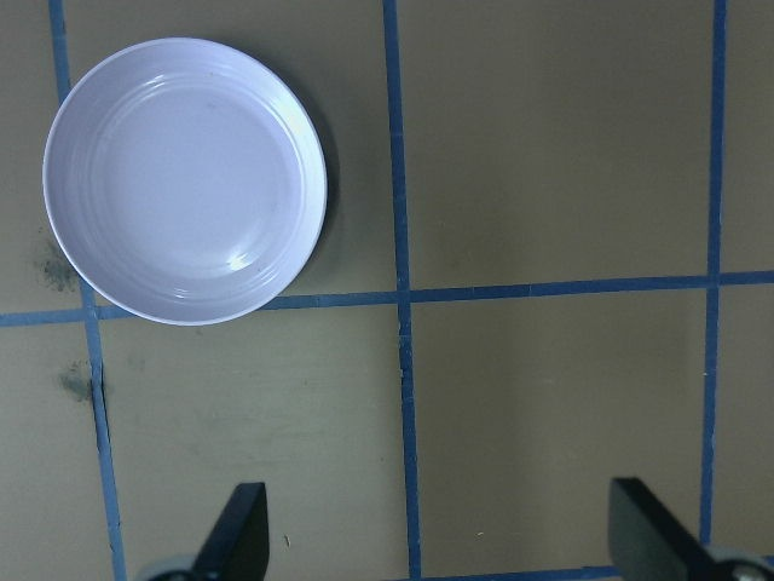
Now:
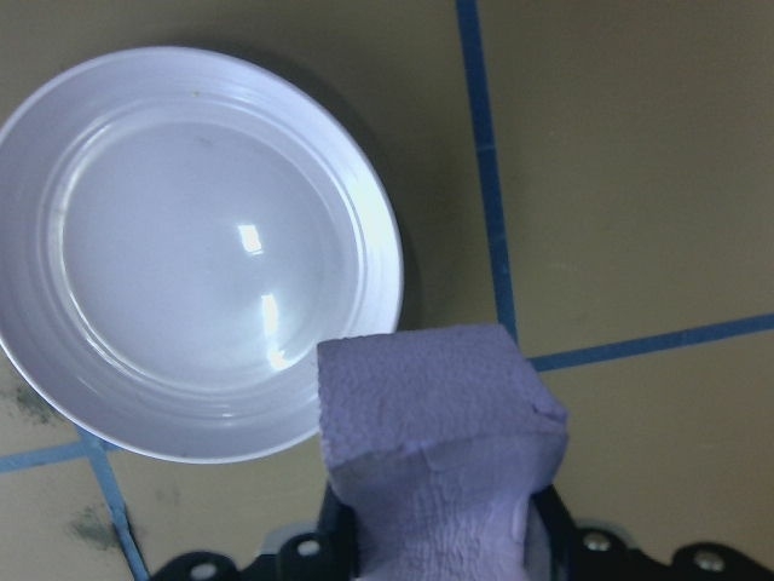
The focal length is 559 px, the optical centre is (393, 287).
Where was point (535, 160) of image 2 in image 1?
[428, 147]
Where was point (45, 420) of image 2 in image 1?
[60, 288]
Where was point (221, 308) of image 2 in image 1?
[202, 220]
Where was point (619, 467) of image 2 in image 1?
[480, 390]
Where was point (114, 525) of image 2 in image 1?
[91, 381]
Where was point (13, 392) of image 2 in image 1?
[43, 264]
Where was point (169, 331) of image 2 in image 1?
[163, 232]
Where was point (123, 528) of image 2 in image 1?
[97, 384]
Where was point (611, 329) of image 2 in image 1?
[476, 276]
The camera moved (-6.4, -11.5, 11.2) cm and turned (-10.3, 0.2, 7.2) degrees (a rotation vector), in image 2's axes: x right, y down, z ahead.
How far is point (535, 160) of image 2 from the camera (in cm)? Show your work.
Same point in image 1: (428, 147)
Lens distortion: small
Corrected for the turn = (428, 147) rotated by (10.3, -0.2, -7.2) degrees = (403, 31)
Disparity in x = 403 - 535 = -132 px
Pixels from centre = 403 - 393 = 10 px
Depth = (focal length * move right - pixels from centre * move ahead) / disparity = (559 * (-6.4) - 10 * 11.2) / (-132) = (-3577.6 - 112) / (-132) = -3689.6 / (-132) = 28.0 cm
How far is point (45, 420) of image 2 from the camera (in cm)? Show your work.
Same point in image 1: (60, 288)
Lens distortion: small
Corrected for the turn = (60, 288) rotated by (10.3, -0.2, -7.2) degrees = (51, 229)
Disparity in y = 229 - 420 = -191 px
Pixels from centre = 229 - 287 = -58 px
Depth = (focal length * move down - pixels from centre * move ahead) / disparity = (559 * (-11.5) - (-58) * 11.2) / (-191) = (-6428.5 - (-649.6)) / (-191) = -5778.9 / (-191) = 30.3 cm
